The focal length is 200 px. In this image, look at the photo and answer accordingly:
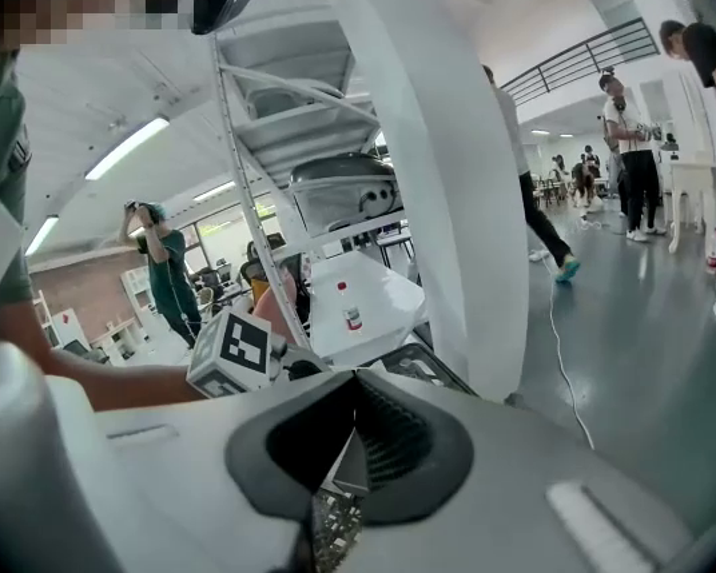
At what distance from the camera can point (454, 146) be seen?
34.1 cm

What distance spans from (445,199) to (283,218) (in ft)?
17.967

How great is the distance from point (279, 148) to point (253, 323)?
0.869m

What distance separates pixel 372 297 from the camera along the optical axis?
3.639 feet

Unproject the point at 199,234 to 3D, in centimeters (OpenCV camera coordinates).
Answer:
(-470.2, -148.9, 498.5)

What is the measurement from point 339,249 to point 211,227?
4.220 metres

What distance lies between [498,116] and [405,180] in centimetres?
29.5

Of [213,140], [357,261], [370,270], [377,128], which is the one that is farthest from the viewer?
[213,140]

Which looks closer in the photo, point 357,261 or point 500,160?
point 500,160

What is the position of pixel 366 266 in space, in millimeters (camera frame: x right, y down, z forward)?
(73, -168, 1684)

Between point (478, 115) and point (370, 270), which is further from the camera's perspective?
point (370, 270)

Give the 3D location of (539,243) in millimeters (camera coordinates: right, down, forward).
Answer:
(1948, -434, 1710)

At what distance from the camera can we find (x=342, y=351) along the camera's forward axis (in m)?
0.769

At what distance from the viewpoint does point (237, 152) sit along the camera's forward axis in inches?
18.52

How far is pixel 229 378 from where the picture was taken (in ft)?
0.505

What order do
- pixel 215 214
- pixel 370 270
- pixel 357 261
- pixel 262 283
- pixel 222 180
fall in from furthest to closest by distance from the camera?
1. pixel 215 214
2. pixel 222 180
3. pixel 357 261
4. pixel 370 270
5. pixel 262 283

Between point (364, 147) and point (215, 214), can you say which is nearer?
point (364, 147)

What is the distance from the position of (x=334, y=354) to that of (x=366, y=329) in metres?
0.170

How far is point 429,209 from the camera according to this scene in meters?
0.441

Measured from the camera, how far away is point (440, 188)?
374 mm

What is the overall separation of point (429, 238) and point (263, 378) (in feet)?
1.546

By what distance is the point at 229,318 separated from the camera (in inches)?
7.17

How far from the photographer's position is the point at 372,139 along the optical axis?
88.4 centimetres
